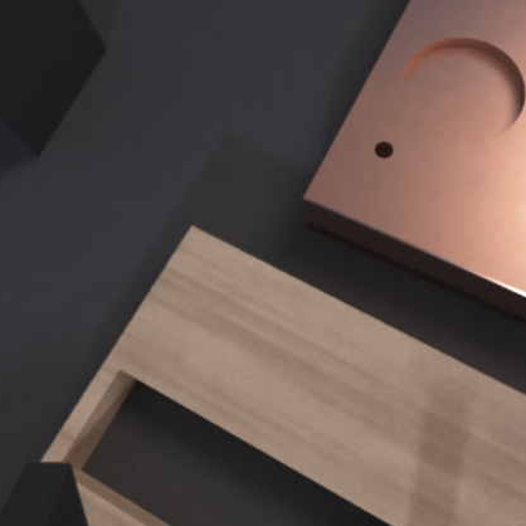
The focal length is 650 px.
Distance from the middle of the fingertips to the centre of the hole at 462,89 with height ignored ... 4.7 in
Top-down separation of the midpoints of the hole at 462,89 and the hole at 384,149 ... 1.2 in
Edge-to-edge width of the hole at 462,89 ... 1.5 in
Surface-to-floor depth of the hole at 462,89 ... 0.2 in
